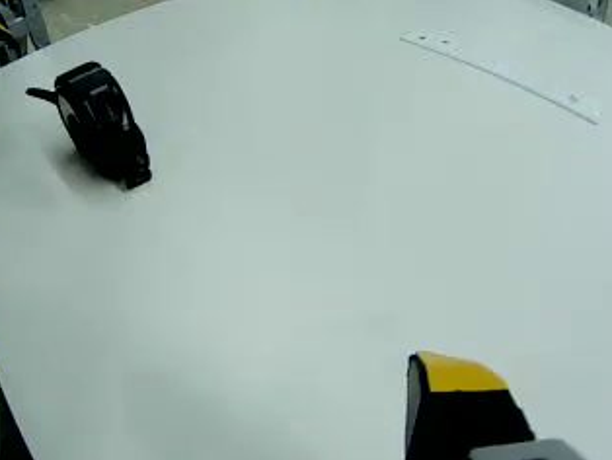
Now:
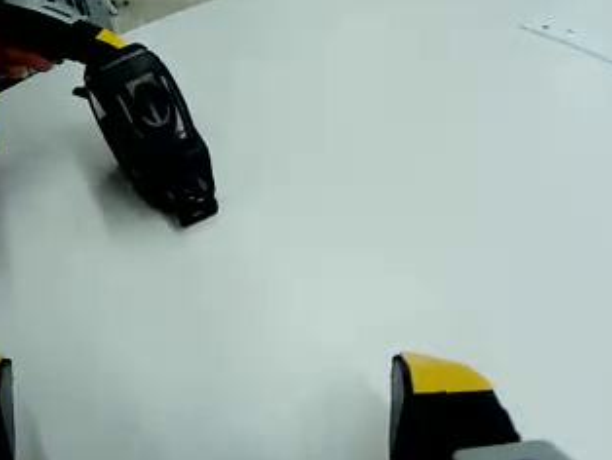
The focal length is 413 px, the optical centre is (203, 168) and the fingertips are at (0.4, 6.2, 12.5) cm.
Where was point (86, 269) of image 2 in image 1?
[49, 234]
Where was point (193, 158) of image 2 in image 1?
[135, 143]
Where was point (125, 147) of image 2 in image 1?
[86, 137]
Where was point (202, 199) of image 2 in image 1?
[141, 170]
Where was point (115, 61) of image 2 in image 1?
[80, 75]
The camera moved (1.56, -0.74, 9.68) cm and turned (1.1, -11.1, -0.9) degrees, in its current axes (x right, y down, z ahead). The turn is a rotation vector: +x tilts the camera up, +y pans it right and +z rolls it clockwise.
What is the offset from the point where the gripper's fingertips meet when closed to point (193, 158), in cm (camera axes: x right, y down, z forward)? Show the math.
Same point in image 1: (135, 143)
Lens distortion: small
Without the rotation = (135, 143) rotated by (-1.1, 11.1, 0.9) degrees = (216, 151)
Disparity in x = 216 - 193 = 23 px
Pixels from centre = 216 - 203 = 13 px
Depth = (focal length * move right - pixels from centre * move ahead) / disparity = (413 * 1.56 - 13 * 9.68) / 23 = (644.28 - 125.84) / 23 = 518.44 / 23 = 22.5 cm
Right of the camera = (x - centre x) * depth / focal length = (193 - 203) * 22.5 / 413 = -0.5 cm
Down from the camera = (y - centre y) * depth / focal length = (158 - 168) * 22.5 / 413 = -0.5 cm
Offset = (right, down, depth) - fingertips = (-0.5, -0.5, 22.5) - (0.4, 6.2, 12.5) = (-0.9, -6.7, 10.0) cm
Between the fingers? no
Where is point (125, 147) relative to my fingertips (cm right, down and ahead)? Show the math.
Same point in image 1: (86, 137)
Lens distortion: small
Without the rotation = (86, 137) rotated by (-1.1, 11.1, 0.9) degrees = (169, 145)
Disparity in x = 169 - 125 = 44 px
Pixels from centre = 169 - 203 = -34 px
Depth = (focal length * move right - pixels from centre * move ahead) / disparity = (413 * 1.56 - (-34) * 9.68) / 44 = (644.28 - (-329.12)) / 44 = 973.4 / 44 = 22.1 cm
Right of the camera = (x - centre x) * depth / focal length = (125 - 203) * 22.1 / 413 = -4.2 cm
Down from the camera = (y - centre y) * depth / focal length = (147 - 168) * 22.1 / 413 = -1.1 cm
Offset = (right, down, depth) - fingertips = (-4.2, -1.1, 22.1) - (0.4, 6.2, 12.5) = (-4.6, -7.3, 9.6) cm
Between the fingers? no
